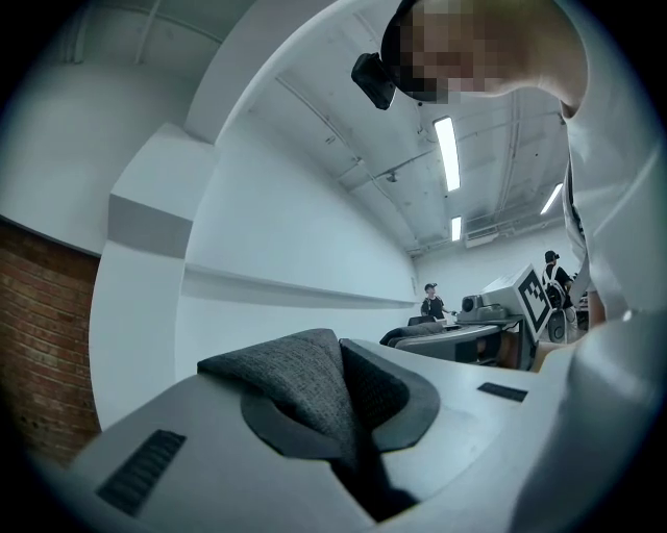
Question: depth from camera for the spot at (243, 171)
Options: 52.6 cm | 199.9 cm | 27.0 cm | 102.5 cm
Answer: 102.5 cm

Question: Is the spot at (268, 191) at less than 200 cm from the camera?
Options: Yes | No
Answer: Yes

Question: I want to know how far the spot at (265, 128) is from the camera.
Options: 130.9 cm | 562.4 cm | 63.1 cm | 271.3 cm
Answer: 130.9 cm

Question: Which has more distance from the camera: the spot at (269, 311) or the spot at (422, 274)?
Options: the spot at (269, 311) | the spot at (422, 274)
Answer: the spot at (422, 274)

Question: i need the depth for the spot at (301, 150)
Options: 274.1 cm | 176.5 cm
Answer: 176.5 cm

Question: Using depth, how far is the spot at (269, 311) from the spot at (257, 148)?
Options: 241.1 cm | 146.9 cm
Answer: 146.9 cm

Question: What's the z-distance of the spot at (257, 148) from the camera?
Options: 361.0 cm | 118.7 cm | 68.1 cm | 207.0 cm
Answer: 118.7 cm

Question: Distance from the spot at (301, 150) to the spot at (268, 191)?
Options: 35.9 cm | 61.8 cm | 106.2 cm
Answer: 106.2 cm

